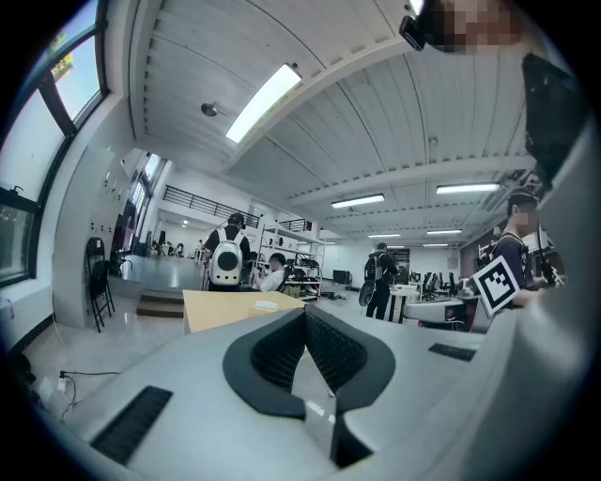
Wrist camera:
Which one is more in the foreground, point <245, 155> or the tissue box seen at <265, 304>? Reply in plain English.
Depth-wise, of point <245, 155> and the tissue box seen at <265, 304>, the nearer is the tissue box seen at <265, 304>.
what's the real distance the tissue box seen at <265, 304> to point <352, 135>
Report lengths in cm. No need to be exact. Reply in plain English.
The tissue box seen at <265, 304> and point <352, 135> sit about 217 cm from each other.
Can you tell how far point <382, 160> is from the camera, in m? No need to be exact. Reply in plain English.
Point <382, 160> lies at roughly 1.90 m from the camera.
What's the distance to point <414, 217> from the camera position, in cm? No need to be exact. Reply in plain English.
The distance from the camera to point <414, 217> is 364 cm.
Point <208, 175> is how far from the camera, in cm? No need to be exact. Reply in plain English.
In this image, the depth of point <208, 175> is roughly 243 cm.
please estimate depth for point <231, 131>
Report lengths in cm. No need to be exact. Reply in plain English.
Measured from the camera, point <231, 131> is 133 cm away.
